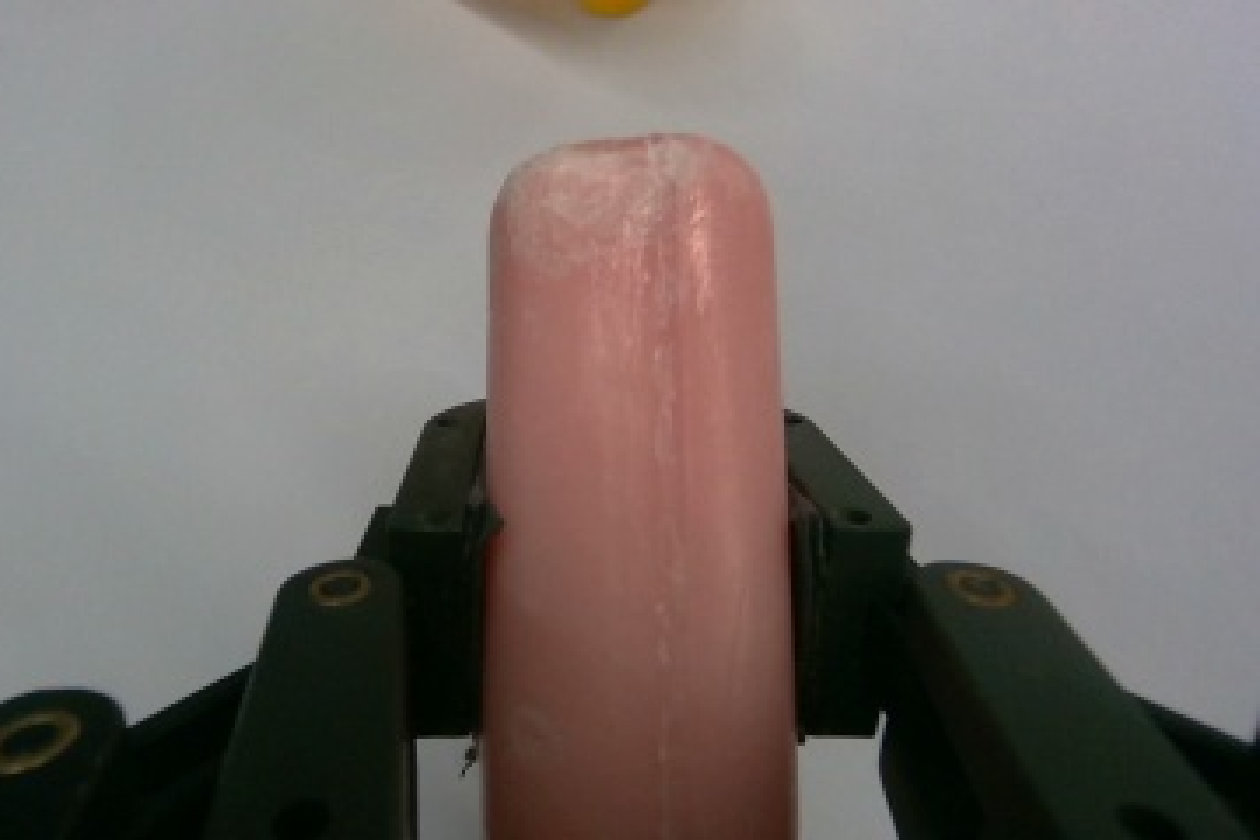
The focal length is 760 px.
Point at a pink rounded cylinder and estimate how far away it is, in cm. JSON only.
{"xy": [638, 715], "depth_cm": 7.0}
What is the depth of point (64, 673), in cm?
18.5
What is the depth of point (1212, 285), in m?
0.19
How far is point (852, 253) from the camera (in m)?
0.20
